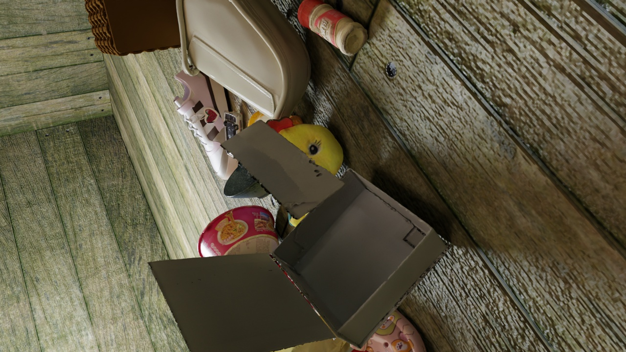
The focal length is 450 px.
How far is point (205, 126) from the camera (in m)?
1.01
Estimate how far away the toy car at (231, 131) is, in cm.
101.6
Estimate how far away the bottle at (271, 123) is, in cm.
78.6
